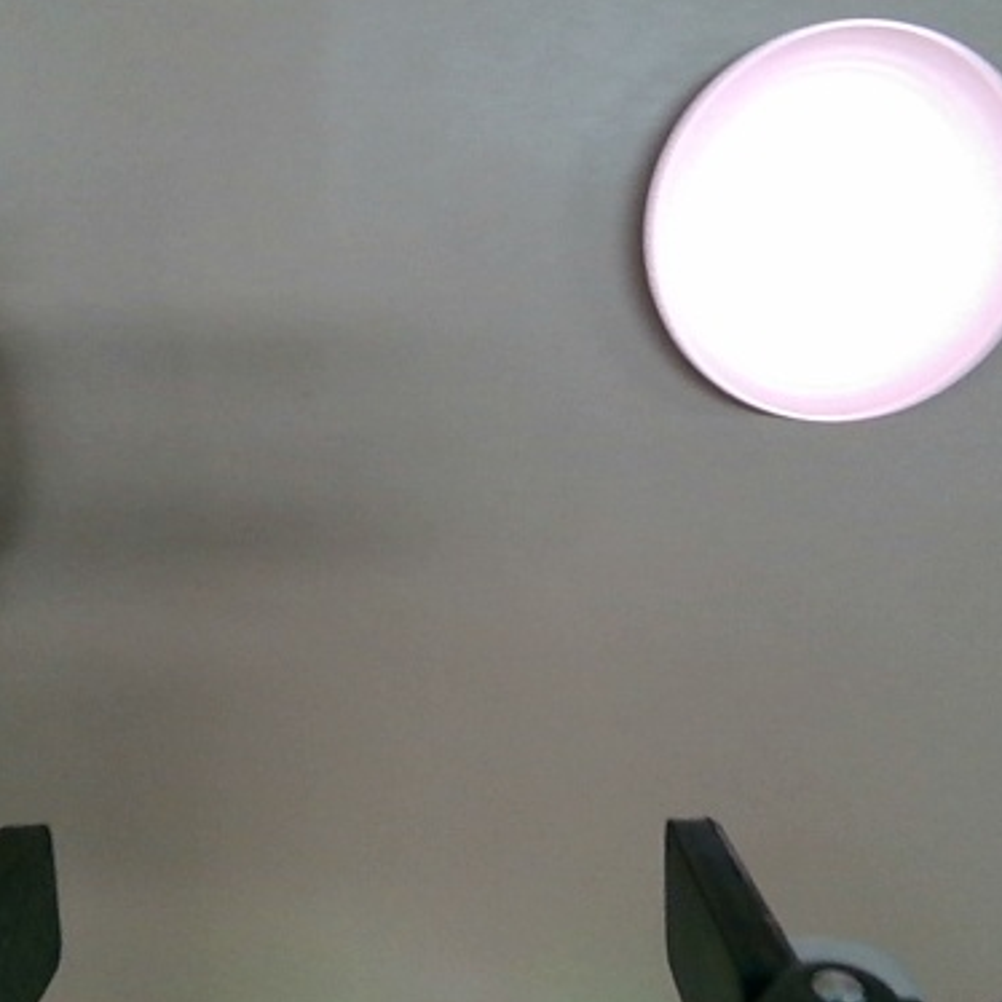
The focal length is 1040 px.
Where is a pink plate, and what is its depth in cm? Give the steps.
Position in the image: (847, 191)
Edges: (847, 22), (847, 419)
Span in pixels = 419 - 22 = 397 px
Real span ~ 19.6 cm
Distance = focal length * real span / span in pixels = 1040 * 19.6 / 397 = 51.3 cm
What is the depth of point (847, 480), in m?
0.571
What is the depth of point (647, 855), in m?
0.633
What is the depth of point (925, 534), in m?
0.578
